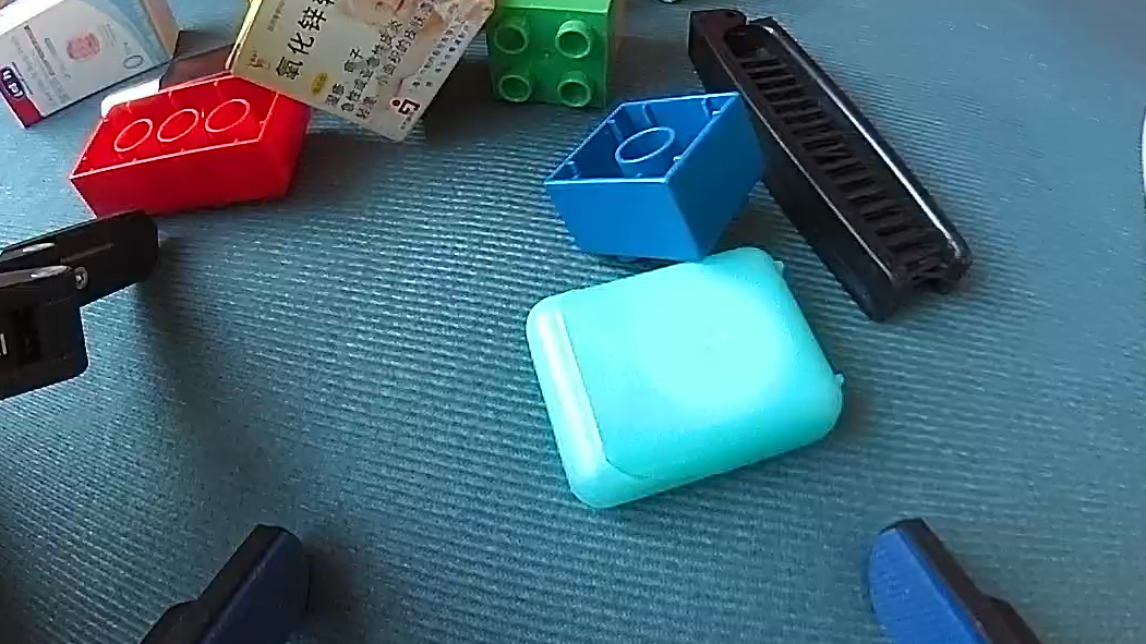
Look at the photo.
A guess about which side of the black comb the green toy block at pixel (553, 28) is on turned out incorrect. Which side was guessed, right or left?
Right.
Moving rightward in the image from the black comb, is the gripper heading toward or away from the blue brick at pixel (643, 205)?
Away from.
